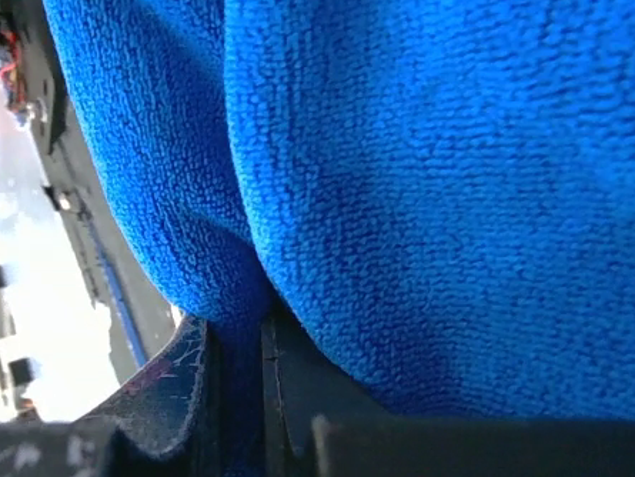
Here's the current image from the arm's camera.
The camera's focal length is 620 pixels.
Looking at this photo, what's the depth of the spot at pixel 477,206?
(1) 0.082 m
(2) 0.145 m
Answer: 1
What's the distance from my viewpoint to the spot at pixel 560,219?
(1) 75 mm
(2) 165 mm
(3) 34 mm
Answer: 1
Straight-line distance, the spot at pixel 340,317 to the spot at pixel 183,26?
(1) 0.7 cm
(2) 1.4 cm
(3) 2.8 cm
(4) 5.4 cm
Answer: 4
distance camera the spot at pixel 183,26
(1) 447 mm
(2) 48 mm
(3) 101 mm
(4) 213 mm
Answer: 3
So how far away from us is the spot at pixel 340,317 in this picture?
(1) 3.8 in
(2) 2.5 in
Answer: 1
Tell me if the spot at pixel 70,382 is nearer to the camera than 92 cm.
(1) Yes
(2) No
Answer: 1
